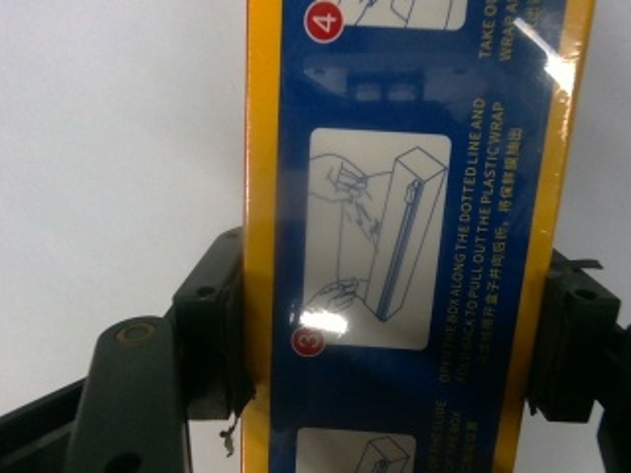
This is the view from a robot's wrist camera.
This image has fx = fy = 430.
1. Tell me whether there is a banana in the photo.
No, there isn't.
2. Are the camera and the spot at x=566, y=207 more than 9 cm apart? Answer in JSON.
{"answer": true}
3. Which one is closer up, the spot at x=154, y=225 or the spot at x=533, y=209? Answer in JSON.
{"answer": "spot at x=533, y=209"}
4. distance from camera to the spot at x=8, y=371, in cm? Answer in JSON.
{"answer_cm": 14.9}
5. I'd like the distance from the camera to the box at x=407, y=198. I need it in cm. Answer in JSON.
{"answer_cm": 7.3}
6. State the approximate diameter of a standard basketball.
A standard basketball is about 24 centimetres across.
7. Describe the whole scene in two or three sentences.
A blue box with yellow-orange edges is held between two dark gripper fingers against a plain pale background. Its face shows printed line drawings with numbered red circles and instructions about plastic wrap in English and Chinese. Bright reflections shine on its glossy surface.
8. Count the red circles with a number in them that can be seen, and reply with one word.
Two
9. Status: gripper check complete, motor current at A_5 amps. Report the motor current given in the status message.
The motor current is A_5 amps.
